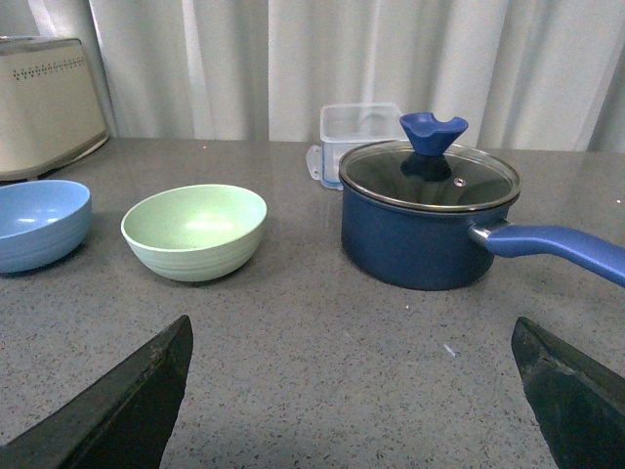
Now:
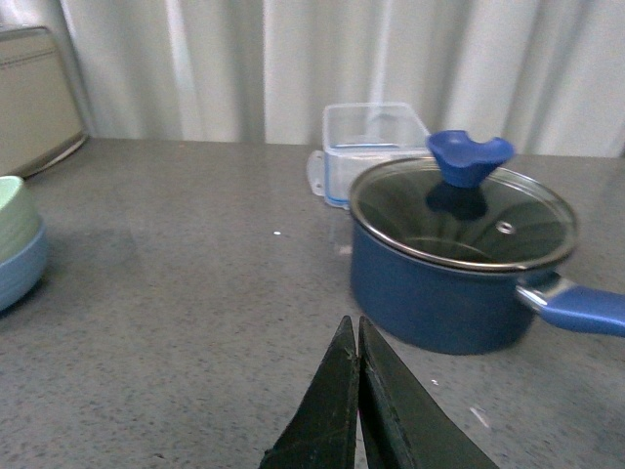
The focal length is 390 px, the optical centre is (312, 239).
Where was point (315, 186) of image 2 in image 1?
[313, 172]
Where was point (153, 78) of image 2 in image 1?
[169, 83]
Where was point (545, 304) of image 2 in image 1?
[489, 236]
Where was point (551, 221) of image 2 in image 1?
[497, 179]
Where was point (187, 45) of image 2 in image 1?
[201, 53]
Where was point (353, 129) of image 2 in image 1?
[347, 127]
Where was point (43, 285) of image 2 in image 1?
[84, 247]
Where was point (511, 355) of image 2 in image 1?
[471, 291]
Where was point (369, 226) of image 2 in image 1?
[355, 184]
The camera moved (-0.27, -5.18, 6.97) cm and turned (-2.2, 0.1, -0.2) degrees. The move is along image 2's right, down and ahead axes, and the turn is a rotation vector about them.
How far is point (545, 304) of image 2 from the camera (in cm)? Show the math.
Match in image 1: (489, 236)
Lens distortion: small
Corrected for the turn = (489, 236) rotated by (2.2, -0.1, 0.2) degrees = (488, 222)
Shift in y = 222 − 304 = -82 px
Pixels from centre = 222 − 239 = -17 px
Depth = (focal length × move down − pixels from centre × move ahead) / shift = (390 × (-5.18) − (-17) × 6.97) / (-82) = (-2020.2 − (-118.49)) / (-82) = -1901.71 / (-82) = 23.2 cm
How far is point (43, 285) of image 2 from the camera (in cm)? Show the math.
Match in image 1: (84, 247)
Lens distortion: small
Corrected for the turn = (84, 247) rotated by (2.2, -0.1, 0.2) degrees = (83, 231)
Shift in y = 231 − 285 = -54 px
Pixels from centre = 231 − 239 = -8 px
Depth = (focal length × move down − pixels from centre × move ahead) / shift = (390 × (-5.18) − (-8) × 6.97) / (-54) = (-2020.2 − (-55.76)) / (-54) = -1964.44 / (-54) = 36.4 cm
